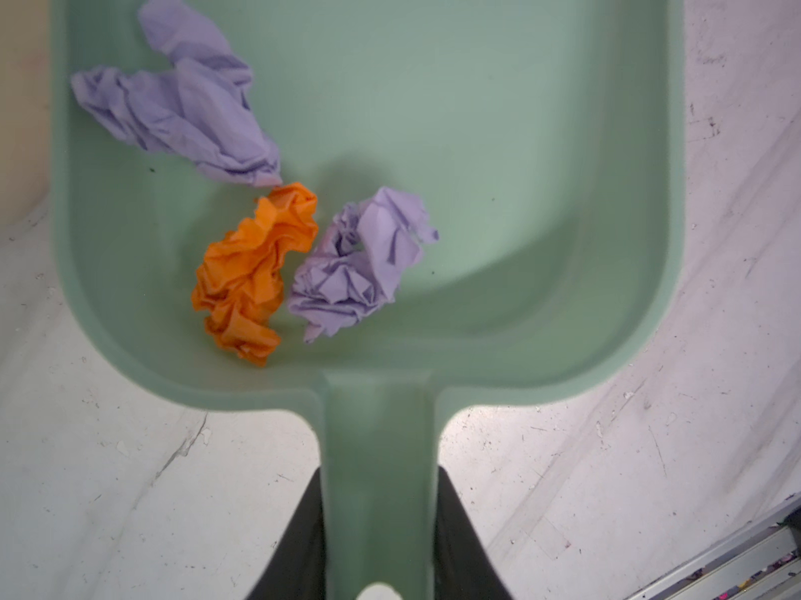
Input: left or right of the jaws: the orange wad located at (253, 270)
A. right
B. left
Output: B. left
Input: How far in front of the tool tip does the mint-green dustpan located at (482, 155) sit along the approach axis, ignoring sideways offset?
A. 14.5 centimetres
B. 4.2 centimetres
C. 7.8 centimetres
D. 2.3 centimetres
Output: B. 4.2 centimetres
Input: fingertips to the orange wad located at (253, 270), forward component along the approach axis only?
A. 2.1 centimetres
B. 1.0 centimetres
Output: A. 2.1 centimetres
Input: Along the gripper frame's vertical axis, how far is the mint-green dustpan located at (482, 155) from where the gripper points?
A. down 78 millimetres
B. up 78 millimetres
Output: B. up 78 millimetres
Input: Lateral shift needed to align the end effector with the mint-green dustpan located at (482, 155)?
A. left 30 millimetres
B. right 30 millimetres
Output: B. right 30 millimetres
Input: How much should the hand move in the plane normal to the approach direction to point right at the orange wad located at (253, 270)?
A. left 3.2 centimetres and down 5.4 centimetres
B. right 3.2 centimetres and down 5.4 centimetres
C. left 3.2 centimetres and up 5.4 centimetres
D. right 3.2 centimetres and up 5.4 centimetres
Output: C. left 3.2 centimetres and up 5.4 centimetres
